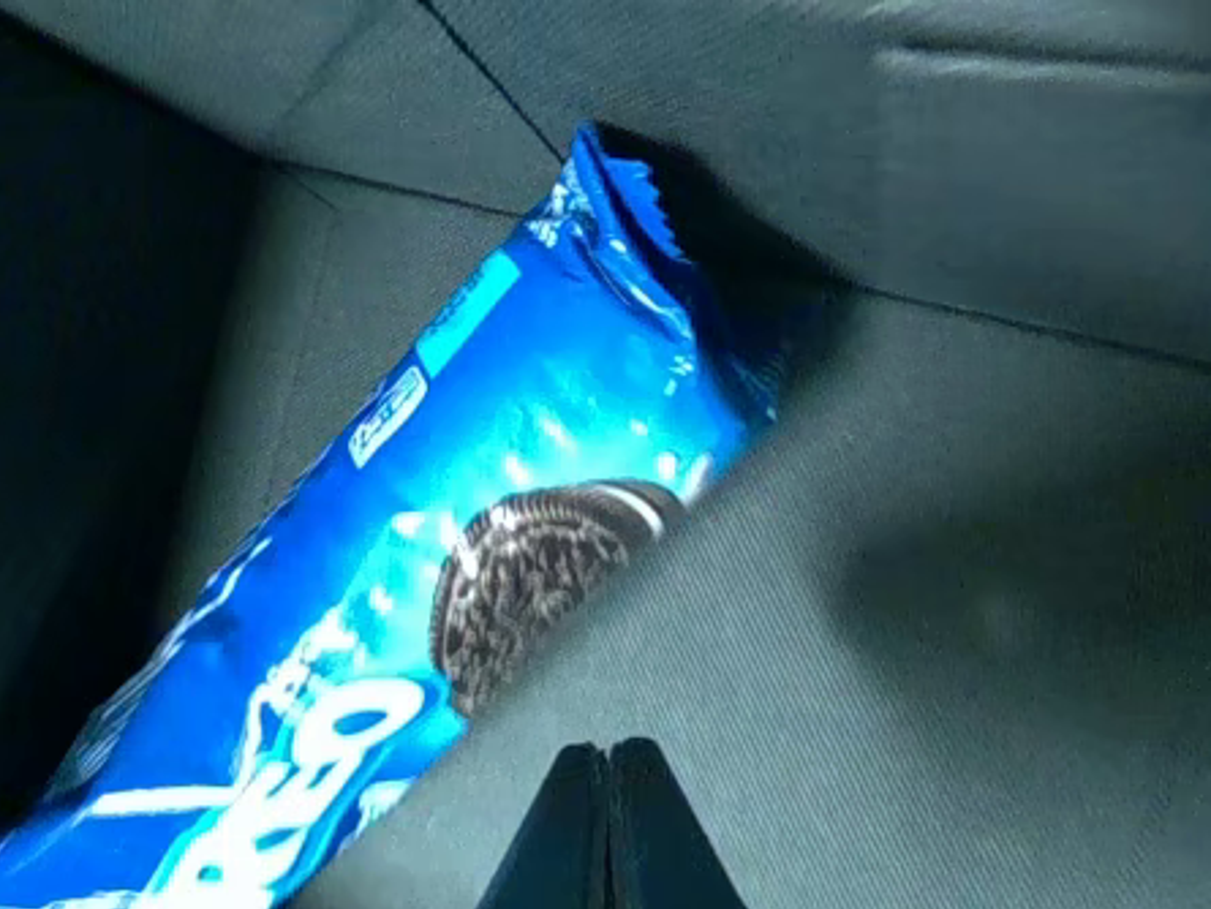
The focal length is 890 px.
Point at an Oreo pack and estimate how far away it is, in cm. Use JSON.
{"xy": [559, 417], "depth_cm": 10.1}
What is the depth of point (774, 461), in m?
0.14
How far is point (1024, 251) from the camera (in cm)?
9.5
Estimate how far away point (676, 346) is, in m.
0.10
